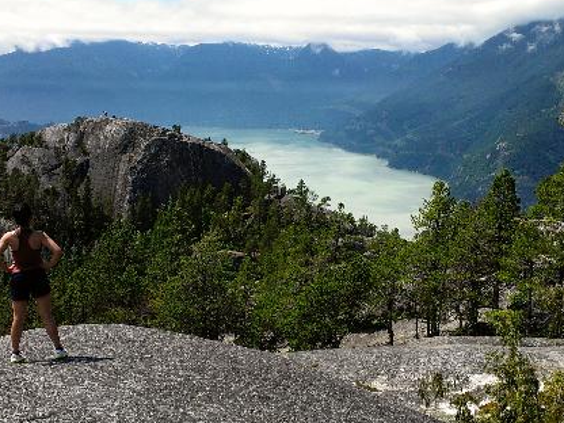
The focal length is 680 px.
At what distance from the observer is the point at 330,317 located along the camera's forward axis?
56.2m

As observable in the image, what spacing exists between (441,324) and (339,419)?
186ft

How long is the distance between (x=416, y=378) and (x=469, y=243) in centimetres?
2626

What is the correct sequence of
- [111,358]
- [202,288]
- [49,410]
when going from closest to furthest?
1. [49,410]
2. [111,358]
3. [202,288]

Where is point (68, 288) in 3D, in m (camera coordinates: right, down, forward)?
(-22.75, 8.17, 71.56)

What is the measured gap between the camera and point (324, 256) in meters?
61.3

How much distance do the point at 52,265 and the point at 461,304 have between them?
58.0m

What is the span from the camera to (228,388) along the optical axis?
733 inches

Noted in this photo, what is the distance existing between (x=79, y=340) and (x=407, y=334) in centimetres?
5519

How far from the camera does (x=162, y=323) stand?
203ft

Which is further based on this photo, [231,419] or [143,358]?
[143,358]

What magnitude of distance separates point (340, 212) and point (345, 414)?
59011 mm

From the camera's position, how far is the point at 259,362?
2177 cm

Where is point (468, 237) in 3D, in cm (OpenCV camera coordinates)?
(1622, 230, 6038)

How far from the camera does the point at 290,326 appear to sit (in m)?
56.9

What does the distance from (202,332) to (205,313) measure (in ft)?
5.42

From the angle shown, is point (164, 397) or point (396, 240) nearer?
point (164, 397)

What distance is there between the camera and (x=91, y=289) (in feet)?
235

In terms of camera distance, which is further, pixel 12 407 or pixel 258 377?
pixel 258 377

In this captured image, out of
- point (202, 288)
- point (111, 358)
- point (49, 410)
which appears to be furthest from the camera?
point (202, 288)

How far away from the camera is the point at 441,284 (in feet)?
199

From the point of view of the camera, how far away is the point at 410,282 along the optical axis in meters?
60.9

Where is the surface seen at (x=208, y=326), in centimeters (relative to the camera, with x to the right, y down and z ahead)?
(-626, 968, 5742)
